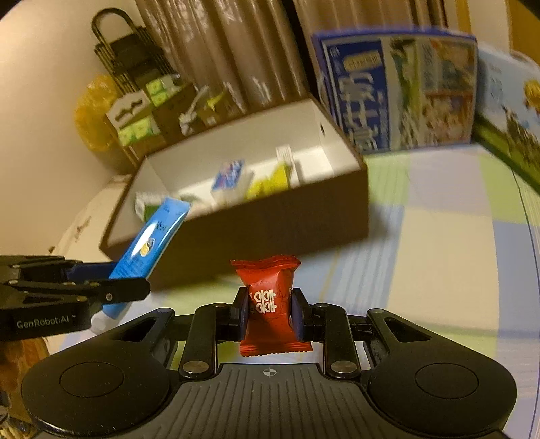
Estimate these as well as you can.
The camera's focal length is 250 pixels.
(1) what is distance of the red snack packet @ <270, 304> to the camera
Tell me briefly.
Solution: 12.8cm or so.
(2) How far does the camera sit from the checked bench @ <439, 257>? Tell me briefly.
Solution: 26.0cm.
(3) Depth to point <203, 257>, please. Tell me briefly.
Solution: About 30.2cm from the camera.
(4) In this picture, how far from the camera is point <390, 255>? Tell me briefly.
Solution: Somewhere near 28.7cm.
(5) What depth does the camera see point <377, 101> at? Tell me briefly.
Solution: 33.2cm or so.
(6) Let me know the depth of point <371, 76>. Tell me briefly.
Solution: I'd say 30.1cm.
(7) Out of point <303, 137> and point <424, 286>, which is closer in? Tell me briefly.
Solution: The closer one is point <424, 286>.
(8) what is distance of point <421, 213> to the camera
Tell me briefly.
Solution: 30.8cm, roughly.
